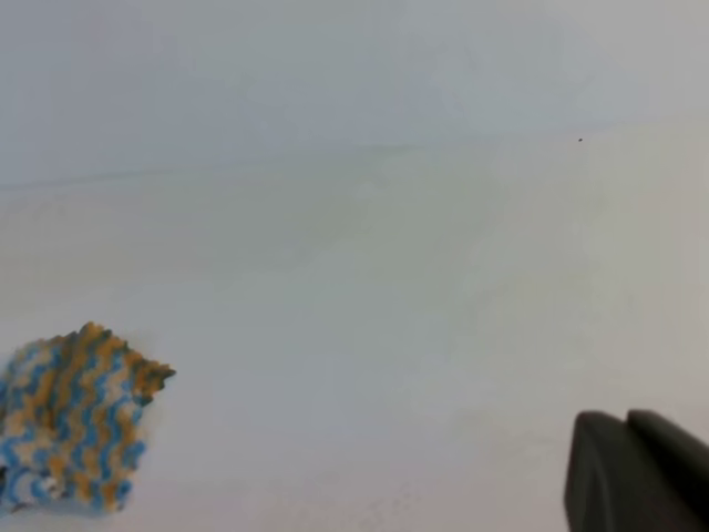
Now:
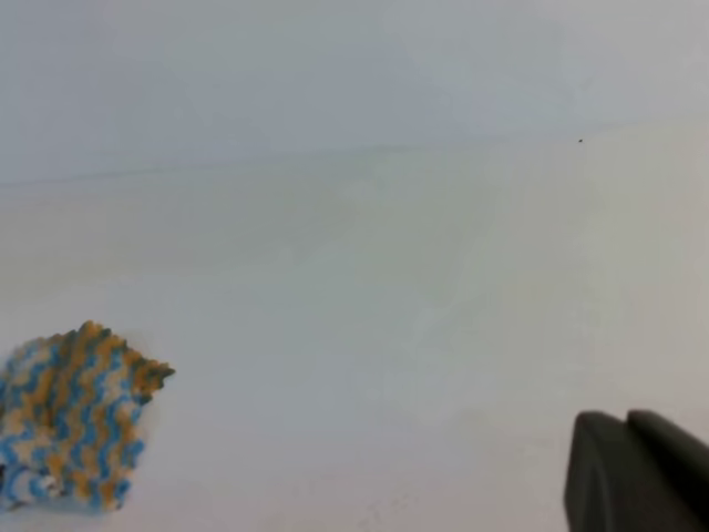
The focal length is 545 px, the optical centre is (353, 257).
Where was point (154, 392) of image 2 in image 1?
[155, 393]
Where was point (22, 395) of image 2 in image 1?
[23, 396]
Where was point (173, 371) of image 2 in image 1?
[174, 372]
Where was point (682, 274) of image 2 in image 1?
[682, 273]
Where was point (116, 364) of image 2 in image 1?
[117, 365]
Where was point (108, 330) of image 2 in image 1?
[108, 332]
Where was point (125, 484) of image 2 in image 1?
[127, 485]
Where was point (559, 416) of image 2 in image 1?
[559, 416]
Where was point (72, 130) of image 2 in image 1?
[72, 131]
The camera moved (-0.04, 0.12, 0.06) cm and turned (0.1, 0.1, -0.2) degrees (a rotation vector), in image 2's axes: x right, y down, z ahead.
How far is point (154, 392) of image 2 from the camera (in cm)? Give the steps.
Same point in image 1: (155, 393)
Lens distortion: small
With the camera's turn undone = (155, 393) rotated by (-0.1, -0.1, 0.2) degrees = (153, 393)
Parallax in x = 153 − 154 = -1 px, too small to triangulate
Depth by eye ≈ 30.7 cm
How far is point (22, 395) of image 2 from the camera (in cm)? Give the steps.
Same point in image 1: (23, 396)
Lens distortion: small
With the camera's turn undone = (23, 396) rotated by (-0.1, -0.1, 0.2) degrees = (21, 396)
Parallax in x = 21 − 22 = -1 px, too small to triangulate
Depth by eye ≈ 29.6 cm
